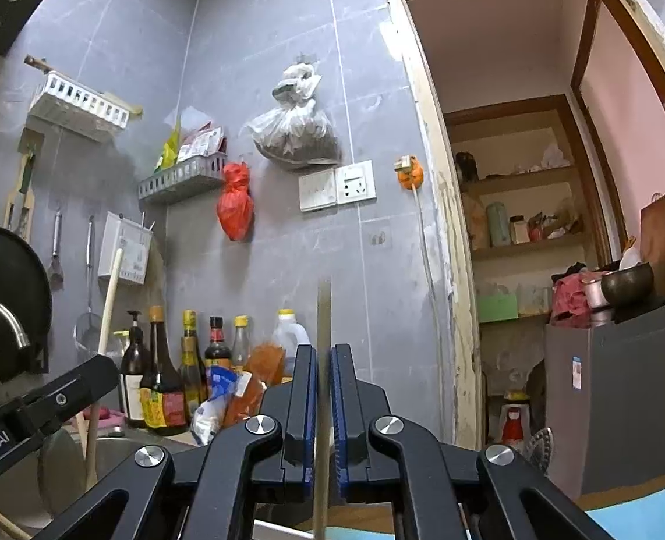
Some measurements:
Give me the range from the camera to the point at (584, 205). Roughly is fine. The depth is 161 cm.
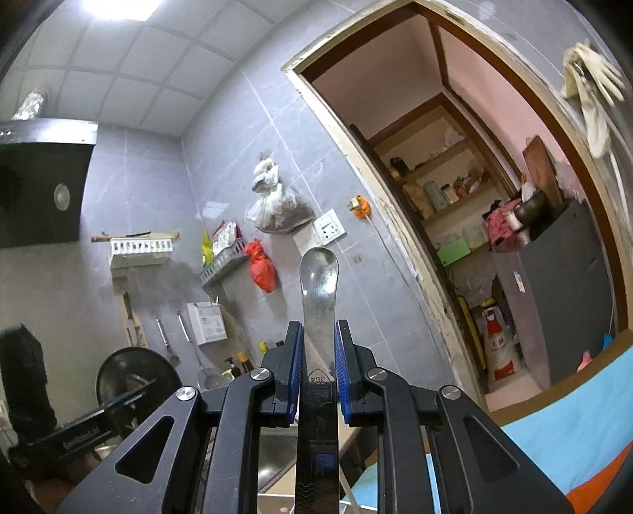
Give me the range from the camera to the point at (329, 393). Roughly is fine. The depth is 10 cm.
